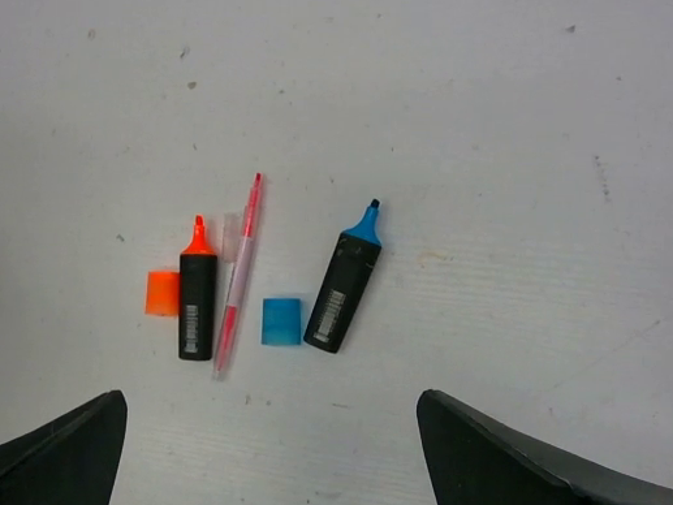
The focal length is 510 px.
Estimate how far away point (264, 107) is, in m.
0.356
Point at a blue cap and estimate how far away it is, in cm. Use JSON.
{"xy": [281, 311], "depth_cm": 33.2}
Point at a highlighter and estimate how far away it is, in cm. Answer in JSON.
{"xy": [197, 262], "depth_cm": 34.8}
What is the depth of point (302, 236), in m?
0.342
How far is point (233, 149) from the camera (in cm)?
36.2
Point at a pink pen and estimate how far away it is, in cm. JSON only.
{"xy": [237, 285], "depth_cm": 34.8}
